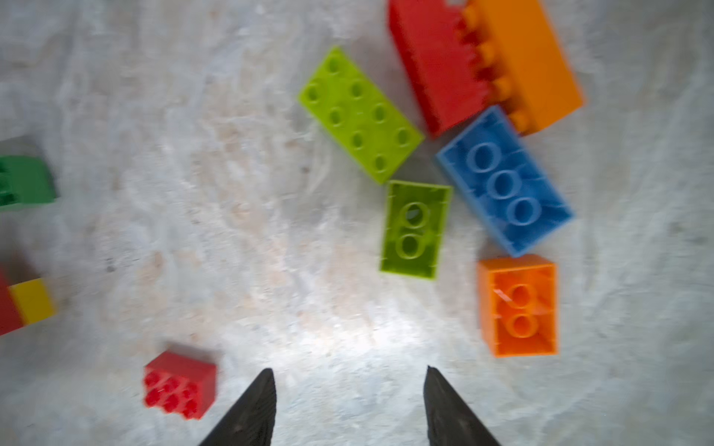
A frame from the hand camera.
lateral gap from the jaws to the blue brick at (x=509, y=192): right by 8.0 centimeters
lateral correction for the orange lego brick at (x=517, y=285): right
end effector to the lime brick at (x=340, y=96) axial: 8.3 centimeters
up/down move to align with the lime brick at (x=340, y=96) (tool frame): up by 9.0 centimeters
